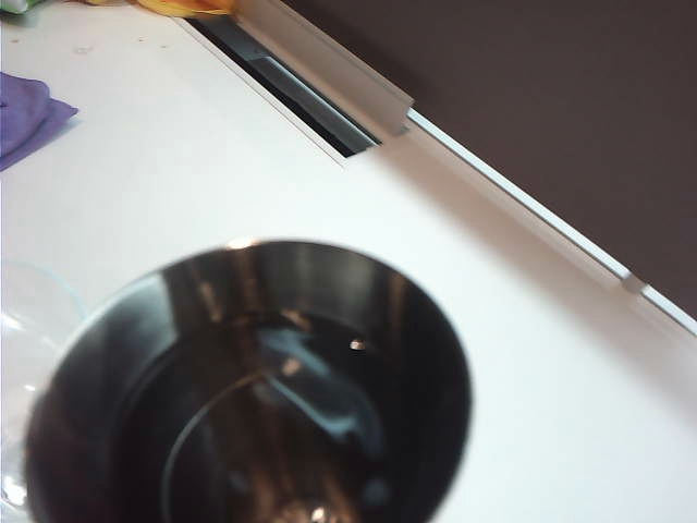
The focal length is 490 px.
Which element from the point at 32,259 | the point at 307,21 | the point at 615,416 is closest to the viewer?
the point at 32,259

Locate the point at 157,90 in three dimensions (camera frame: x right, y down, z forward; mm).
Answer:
(-236, -202, 595)

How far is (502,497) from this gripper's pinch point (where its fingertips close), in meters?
0.32

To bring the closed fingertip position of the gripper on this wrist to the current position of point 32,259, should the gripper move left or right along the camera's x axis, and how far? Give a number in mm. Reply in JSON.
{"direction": "left", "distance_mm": 254}

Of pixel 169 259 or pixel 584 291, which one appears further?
pixel 584 291

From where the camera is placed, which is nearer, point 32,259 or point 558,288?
point 32,259

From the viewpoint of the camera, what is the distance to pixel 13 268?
6.79 inches

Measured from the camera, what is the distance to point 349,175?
0.57 metres

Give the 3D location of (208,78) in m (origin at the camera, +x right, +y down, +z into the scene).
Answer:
(-0.187, -0.231, 0.635)

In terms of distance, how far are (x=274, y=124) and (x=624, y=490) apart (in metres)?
0.51

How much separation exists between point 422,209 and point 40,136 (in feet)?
1.30

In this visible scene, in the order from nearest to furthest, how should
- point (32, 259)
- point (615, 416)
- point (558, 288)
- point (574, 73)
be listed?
point (32, 259), point (615, 416), point (574, 73), point (558, 288)

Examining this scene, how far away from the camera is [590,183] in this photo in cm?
52.1

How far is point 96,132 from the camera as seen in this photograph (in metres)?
0.52

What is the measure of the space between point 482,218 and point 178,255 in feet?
1.10

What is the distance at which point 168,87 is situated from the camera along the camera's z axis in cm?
60.3

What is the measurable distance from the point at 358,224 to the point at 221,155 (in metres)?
0.17

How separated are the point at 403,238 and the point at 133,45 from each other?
445 millimetres

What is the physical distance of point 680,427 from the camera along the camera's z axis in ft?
1.45

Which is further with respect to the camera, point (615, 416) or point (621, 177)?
point (621, 177)

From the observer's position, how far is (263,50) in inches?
28.19

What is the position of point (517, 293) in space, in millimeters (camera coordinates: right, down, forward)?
(166, 34, 506)

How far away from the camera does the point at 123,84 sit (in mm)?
588

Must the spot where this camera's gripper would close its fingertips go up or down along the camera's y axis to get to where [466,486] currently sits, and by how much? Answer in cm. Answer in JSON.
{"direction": "down", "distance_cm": 12.8}

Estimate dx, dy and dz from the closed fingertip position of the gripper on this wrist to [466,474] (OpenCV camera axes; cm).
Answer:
(9.2, 12.2, 27.3)

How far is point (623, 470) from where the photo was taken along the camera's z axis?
401 mm

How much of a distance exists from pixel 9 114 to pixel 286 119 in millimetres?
289
